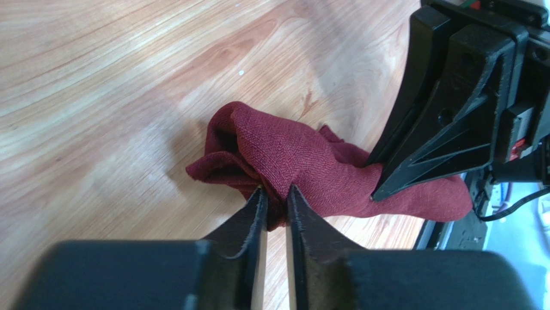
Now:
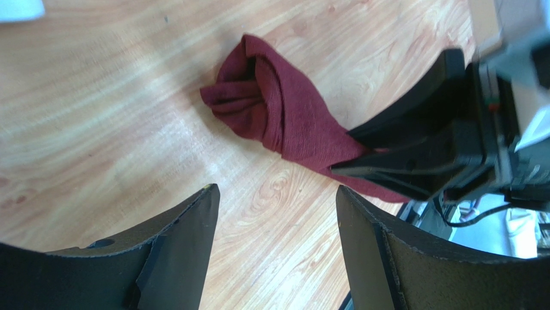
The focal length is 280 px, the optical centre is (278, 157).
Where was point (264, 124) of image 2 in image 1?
moved
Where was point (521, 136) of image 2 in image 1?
out of view
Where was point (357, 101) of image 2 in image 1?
[371, 88]
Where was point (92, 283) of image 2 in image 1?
on the gripper
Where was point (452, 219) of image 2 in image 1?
[486, 213]
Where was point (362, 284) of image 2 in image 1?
on the gripper
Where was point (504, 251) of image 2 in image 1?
[542, 248]
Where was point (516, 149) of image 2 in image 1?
out of view
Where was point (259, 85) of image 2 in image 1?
moved
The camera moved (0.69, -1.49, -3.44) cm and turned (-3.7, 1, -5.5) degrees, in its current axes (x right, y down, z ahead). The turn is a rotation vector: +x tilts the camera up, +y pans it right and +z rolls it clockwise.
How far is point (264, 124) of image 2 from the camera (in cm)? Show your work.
In image 1: it moved, so can't triangulate
Depth by eye ≈ 18.2 cm
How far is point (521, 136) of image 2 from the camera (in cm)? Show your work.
In image 1: out of view, so can't triangulate
Depth by eye ≈ 13.3 cm
